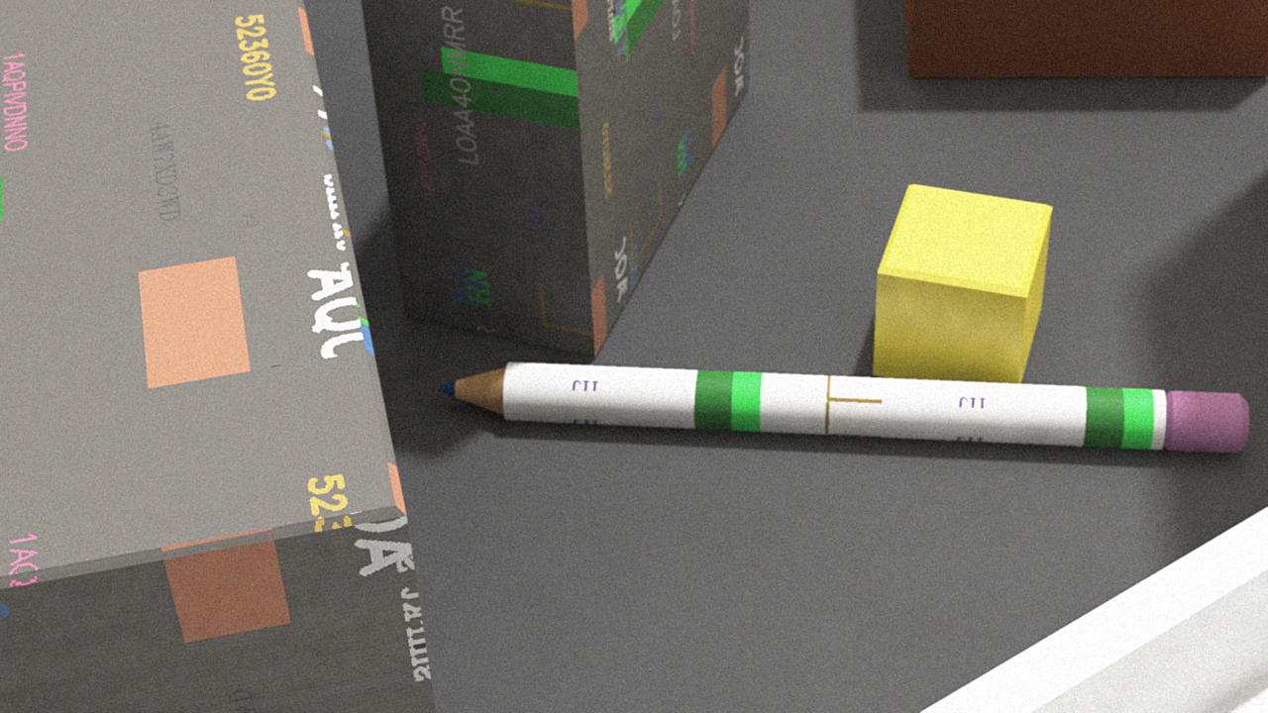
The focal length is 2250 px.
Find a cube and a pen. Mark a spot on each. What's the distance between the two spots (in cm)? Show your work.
Cube: at (960, 287), depth ~ 30.7 cm
Pen: at (862, 406), depth ~ 30.9 cm
Difference in the image plane ~ 2.1 cm
Depth difference = 30.9 - 30.7 = 0.2 cm
Straight-line distance = sqrt(difference in the image plane**2 + depth difference**2) = sqrt(2.1**2 + 0.2**2) = 2.1 cm
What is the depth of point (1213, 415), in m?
0.30
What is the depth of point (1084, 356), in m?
0.33
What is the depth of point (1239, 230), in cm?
34.6
